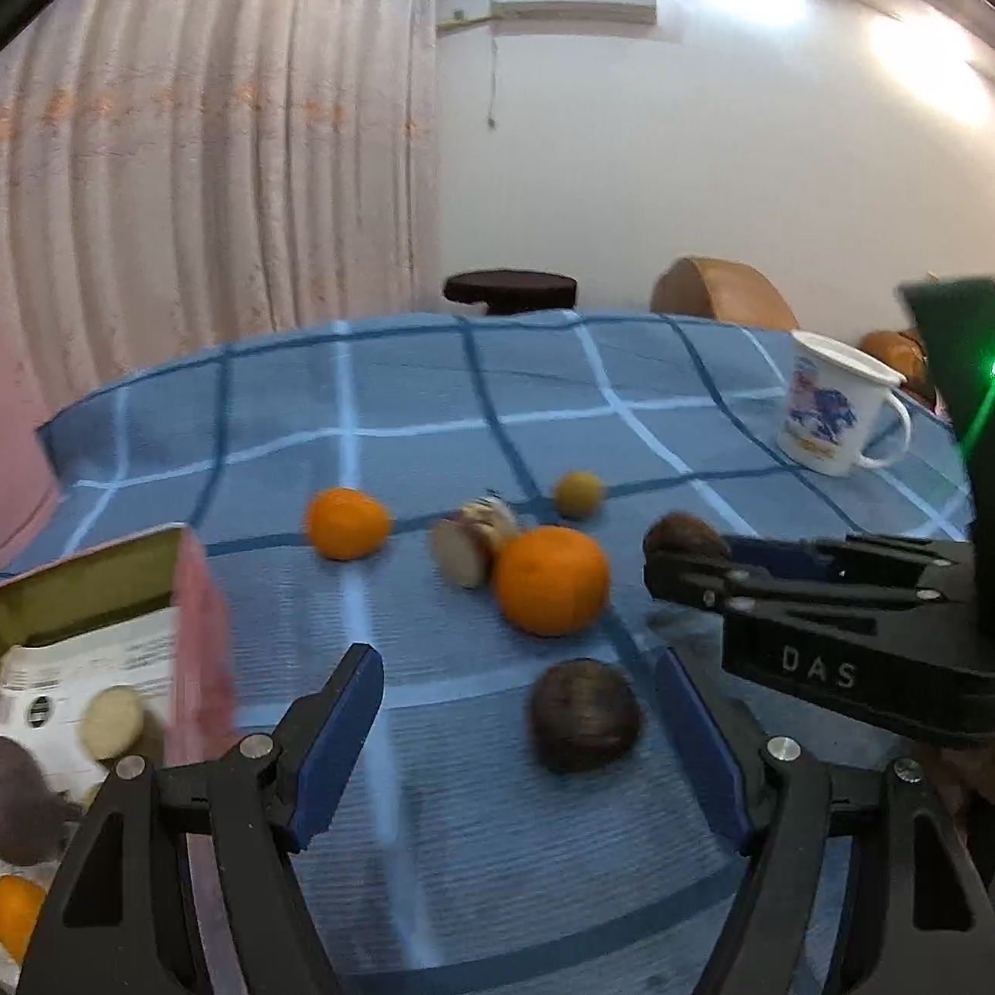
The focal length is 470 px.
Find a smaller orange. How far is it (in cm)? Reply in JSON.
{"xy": [347, 523], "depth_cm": 21.1}
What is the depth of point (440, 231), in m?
2.177
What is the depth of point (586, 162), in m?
1.848
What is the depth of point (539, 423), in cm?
34.3
